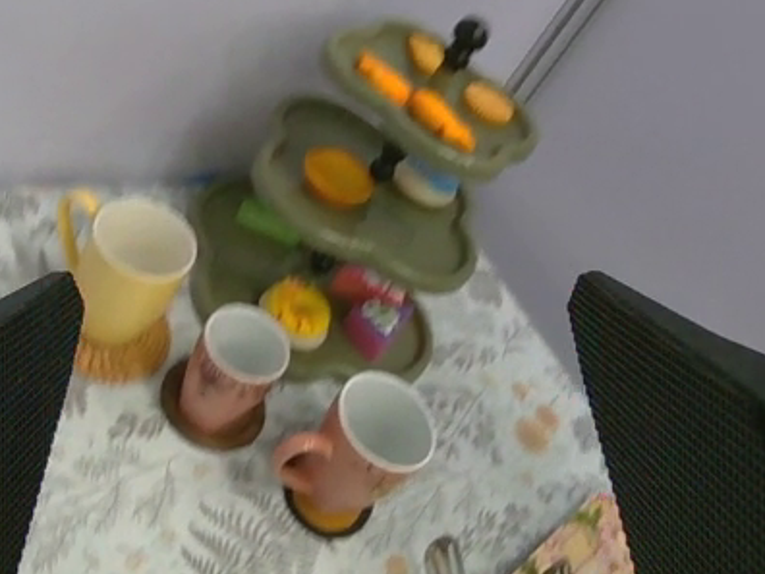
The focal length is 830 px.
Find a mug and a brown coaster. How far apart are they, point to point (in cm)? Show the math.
Mug: at (157, 234), depth ≈ 66.3 cm
Brown coaster: at (236, 437), depth ≈ 66.5 cm
Gap in the image plane ≈ 17.4 cm
Depth gap = 66.5 − 66.3 = 0.2 cm
Distance = √(gap in the image plane² + depth gap²) = √(17.4² + 0.2²) = 17.4 cm
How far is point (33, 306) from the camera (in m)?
0.124
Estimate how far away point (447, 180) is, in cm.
79.1
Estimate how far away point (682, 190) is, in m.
0.893
